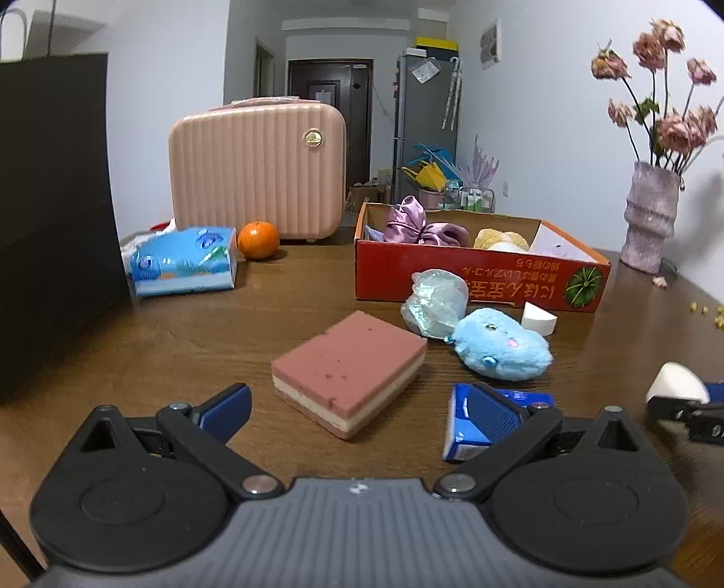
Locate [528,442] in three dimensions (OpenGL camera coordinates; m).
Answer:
(0.043, -0.036, -0.074)

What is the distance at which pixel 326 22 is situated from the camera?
332.2 cm

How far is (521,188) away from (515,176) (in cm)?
11.3

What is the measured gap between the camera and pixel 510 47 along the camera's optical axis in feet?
4.809

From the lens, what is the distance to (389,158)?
14.852 ft

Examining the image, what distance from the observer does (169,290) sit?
0.376 meters

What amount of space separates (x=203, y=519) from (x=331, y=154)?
0.524 metres

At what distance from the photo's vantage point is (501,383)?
10.29 inches

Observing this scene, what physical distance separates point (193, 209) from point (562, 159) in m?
1.432

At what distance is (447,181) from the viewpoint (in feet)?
7.519

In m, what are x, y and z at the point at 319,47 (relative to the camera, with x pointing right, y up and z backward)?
(-0.567, 3.546, -3.689)

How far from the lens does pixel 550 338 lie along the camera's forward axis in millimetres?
324

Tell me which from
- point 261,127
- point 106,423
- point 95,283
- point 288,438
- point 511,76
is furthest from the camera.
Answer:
point 511,76

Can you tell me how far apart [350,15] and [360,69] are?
0.857 meters

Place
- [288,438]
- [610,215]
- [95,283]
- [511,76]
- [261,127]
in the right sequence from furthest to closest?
[511,76]
[610,215]
[261,127]
[95,283]
[288,438]

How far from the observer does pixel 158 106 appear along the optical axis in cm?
213.5

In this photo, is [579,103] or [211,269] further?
[579,103]

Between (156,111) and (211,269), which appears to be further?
(156,111)

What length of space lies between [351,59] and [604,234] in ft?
14.294

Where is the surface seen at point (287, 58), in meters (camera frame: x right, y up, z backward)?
(-1.022, 3.429, -3.754)

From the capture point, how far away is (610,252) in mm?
672

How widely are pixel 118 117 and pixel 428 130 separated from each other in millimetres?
2885

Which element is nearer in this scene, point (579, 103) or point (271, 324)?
point (271, 324)
